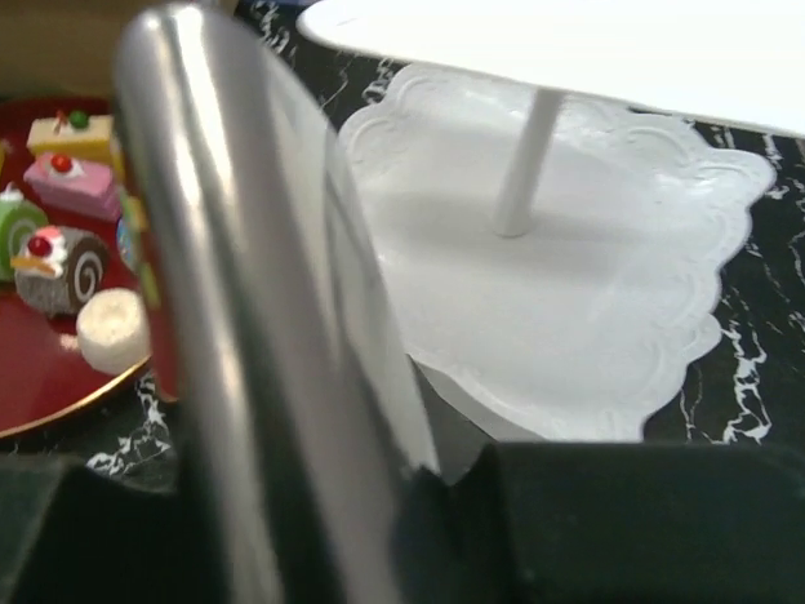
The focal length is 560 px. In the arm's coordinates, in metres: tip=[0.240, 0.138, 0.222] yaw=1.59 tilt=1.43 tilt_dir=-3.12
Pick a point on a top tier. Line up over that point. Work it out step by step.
Top tier: pixel (752, 56)
Going straight down, the gripper lands at: (366, 519)
Offset right in the picture ≈ 0.106 m
Offset up in the picture ≈ 0.066 m
Picture right, in the arm's axes = (cos(yaw), sin(yaw)) = (cos(1.59), sin(1.59)) = (-0.019, 1.000)
Picture up, in the arm's axes = (-sin(yaw), cos(yaw)) = (-1.000, -0.019)
Move = offset right * picture right + offset up * picture up = 0.106 * (-0.019, 1.000) + 0.066 * (-1.000, -0.019) = (-0.068, 0.105) m
Goal = tip + move = (0.240, 0.138) + (-0.068, 0.105) = (0.172, 0.243) m
Distance to move = sqrt((-0.068)^2 + 0.105^2) = 0.125 m
Already lined up (within 0.02 m)? 0.125 >= 0.02, so no
